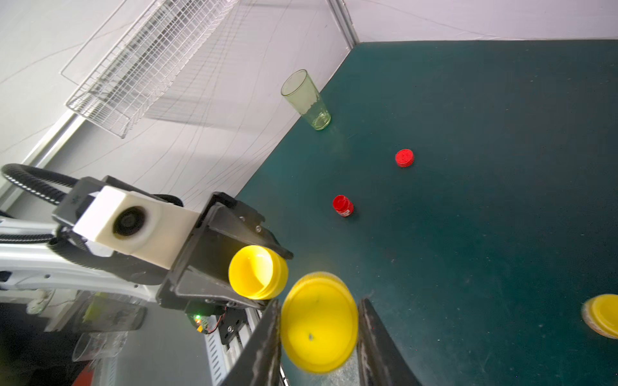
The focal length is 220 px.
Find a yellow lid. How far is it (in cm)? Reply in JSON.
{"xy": [318, 311], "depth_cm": 8.4}
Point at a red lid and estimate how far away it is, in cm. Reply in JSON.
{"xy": [404, 157], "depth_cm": 42.6}
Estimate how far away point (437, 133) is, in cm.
42.8
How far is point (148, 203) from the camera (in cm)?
14.2
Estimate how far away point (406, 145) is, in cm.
45.2
